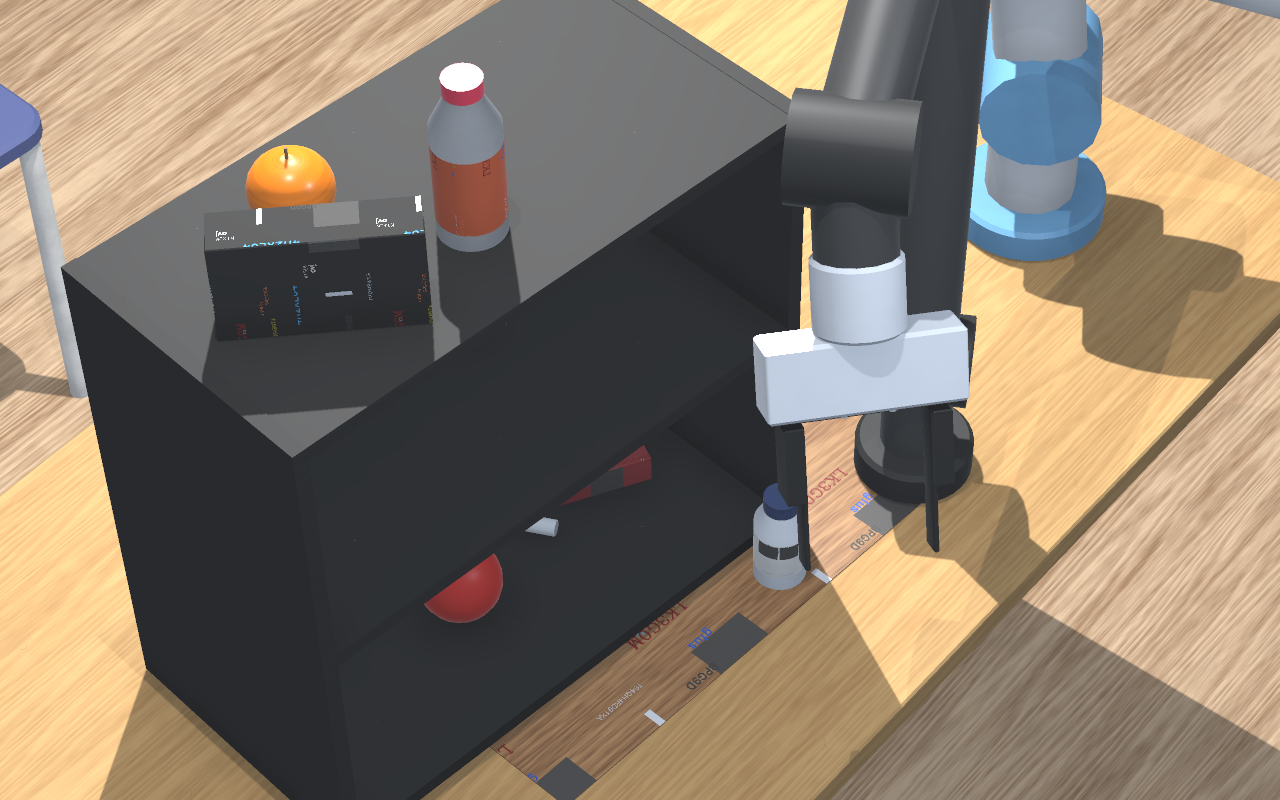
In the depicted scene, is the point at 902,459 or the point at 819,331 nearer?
the point at 819,331

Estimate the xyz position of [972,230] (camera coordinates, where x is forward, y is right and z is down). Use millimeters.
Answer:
(2794, 306, -156)

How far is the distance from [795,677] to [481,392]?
355 mm

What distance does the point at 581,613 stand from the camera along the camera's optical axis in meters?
2.493

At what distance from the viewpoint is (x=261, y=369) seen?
2.074 m

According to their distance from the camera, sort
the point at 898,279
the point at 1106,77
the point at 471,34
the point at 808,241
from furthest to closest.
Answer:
1. the point at 1106,77
2. the point at 808,241
3. the point at 471,34
4. the point at 898,279

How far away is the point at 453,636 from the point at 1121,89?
210.1 cm

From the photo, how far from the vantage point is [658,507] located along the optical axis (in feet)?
8.436

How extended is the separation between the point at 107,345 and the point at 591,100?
402mm

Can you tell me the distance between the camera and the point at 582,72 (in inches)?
89.87

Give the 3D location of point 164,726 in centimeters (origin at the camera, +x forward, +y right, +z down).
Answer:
(243.8, -38.2, 26.2)

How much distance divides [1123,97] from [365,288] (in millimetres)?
2408

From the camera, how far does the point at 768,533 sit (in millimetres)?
2479

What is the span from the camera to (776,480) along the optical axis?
8.344ft

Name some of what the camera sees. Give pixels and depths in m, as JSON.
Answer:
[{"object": "bottle", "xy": [467, 163], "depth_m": 2.090}]

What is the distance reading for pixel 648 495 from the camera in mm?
2581

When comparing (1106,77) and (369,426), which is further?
(1106,77)

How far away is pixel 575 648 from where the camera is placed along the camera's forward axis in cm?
246.8
